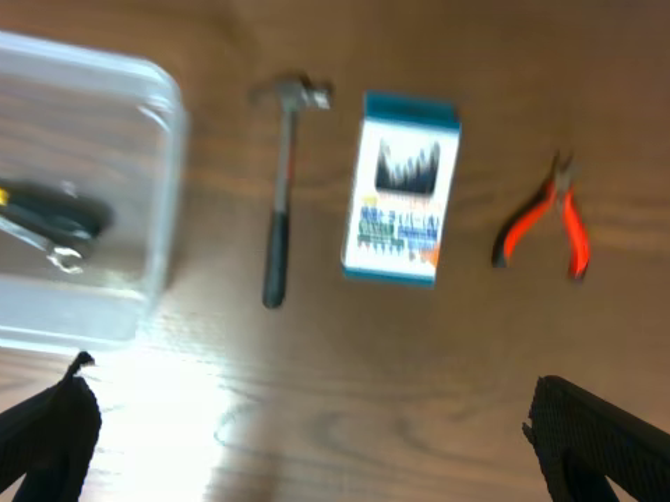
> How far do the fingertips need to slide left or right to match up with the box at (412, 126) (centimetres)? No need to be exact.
Right by 8cm.
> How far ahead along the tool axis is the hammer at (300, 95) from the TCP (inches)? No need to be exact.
12in.
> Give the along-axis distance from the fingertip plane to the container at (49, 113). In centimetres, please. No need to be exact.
29cm.
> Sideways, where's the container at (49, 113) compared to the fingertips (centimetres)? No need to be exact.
Left by 21cm.
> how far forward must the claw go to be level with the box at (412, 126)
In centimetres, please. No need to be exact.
29cm.
